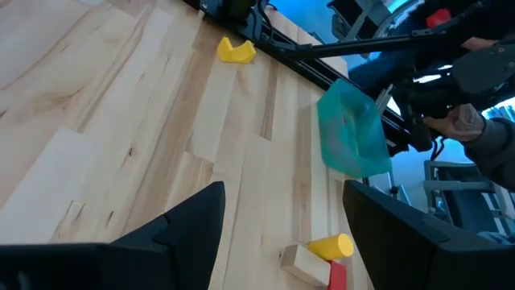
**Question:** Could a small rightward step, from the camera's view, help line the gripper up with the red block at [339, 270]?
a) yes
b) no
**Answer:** a

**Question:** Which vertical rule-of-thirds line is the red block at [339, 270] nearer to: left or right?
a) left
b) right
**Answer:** b

